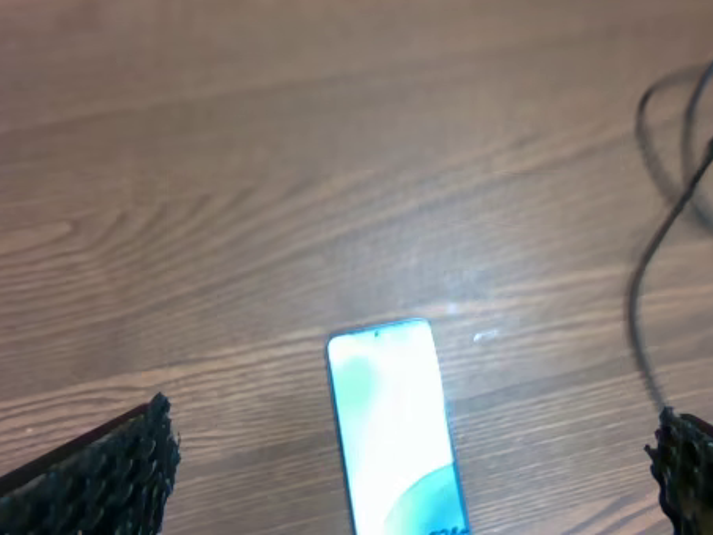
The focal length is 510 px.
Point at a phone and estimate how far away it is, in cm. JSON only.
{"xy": [403, 479], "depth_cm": 34.1}
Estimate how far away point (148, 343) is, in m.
0.360
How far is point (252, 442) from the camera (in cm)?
34.8
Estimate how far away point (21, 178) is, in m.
0.388
